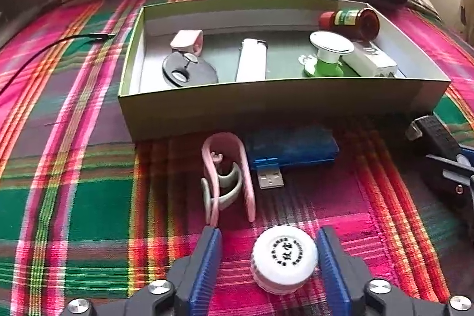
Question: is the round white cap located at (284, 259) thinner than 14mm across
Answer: no

